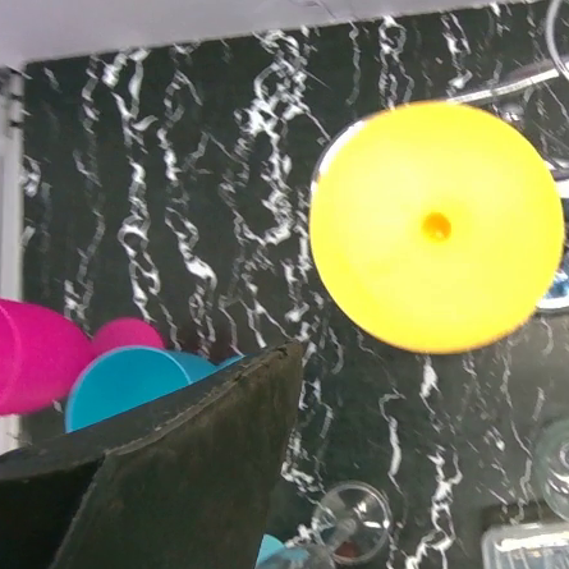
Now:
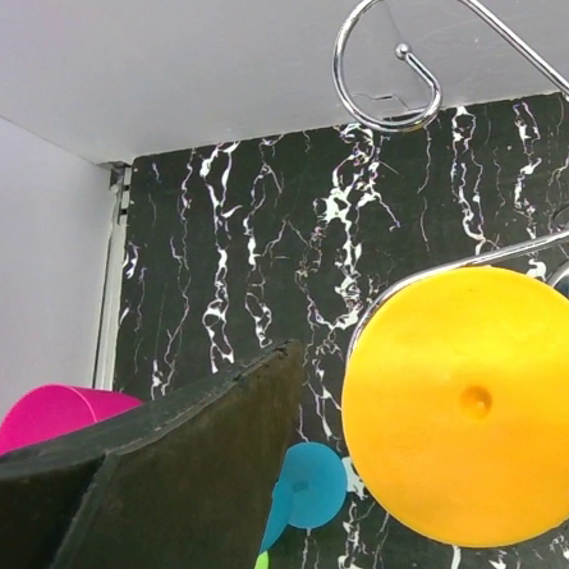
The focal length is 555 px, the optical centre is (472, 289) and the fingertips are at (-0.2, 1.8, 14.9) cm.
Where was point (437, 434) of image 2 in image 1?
[403, 255]
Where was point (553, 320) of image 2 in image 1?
[507, 150]
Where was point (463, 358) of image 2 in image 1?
[425, 187]
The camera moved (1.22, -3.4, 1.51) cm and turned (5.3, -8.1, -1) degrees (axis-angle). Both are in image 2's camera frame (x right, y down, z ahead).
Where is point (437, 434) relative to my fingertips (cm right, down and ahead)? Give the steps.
In image 1: (403, 255)
Lens distortion: small
Corrected for the turn = (403, 255) rotated by (-5.3, 8.1, 1) degrees = (482, 306)
Shift in y = 306 - 434 = -128 px
Pixels from centre = 306 - 289 = 17 px
Depth = (focal length × move down - pixels from centre × move ahead) / shift = (555 × (-3.4) - 17 × 1.51) / (-128) = (-1887 - 25.67) / (-128) = -1912.67 / (-128) = 14.9 cm
Right of the camera = (x - centre x) × depth / focal length = (437 - 472) × 14.9 / 555 = -0.9 cm
Down from the camera = (y - centre y) × depth / focal length = (434 - 289) × 14.9 / 555 = 3.9 cm
Offset = (right, down, depth) - fingertips = (-0.9, 3.9, 14.9) - (-0.2, 1.8, 14.9) = (-0.7, 2.1, 0.0) cm
Is that point where the fingertips would close? maybe
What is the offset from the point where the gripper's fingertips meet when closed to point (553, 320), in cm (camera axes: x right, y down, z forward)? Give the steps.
In image 1: (507, 150)
Lens distortion: small
Corrected for the turn = (507, 150) rotated by (-5.3, 8.1, 1) degrees = (588, 203)
Shift in y = 203 - 320 = -117 px
Pixels from centre = 203 - 289 = -86 px
Depth = (focal length × move down - pixels from centre × move ahead) / shift = (555 × (-3.4) - (-86) × 1.51) / (-117) = (-1887 - (-129.86)) / (-117) = -1757.14 / (-117) = 15.0 cm
Right of the camera = (x - centre x) × depth / focal length = (553 - 472) × 15.0 / 555 = 2.2 cm
Down from the camera = (y - centre y) × depth / focal length = (320 - 289) × 15.0 / 555 = 0.8 cm
Offset = (right, down, depth) - fingertips = (2.2, 0.8, 15.0) - (-0.2, 1.8, 14.9) = (2.4, -1.0, 0.1) cm
Is that point where the fingertips would close? maybe
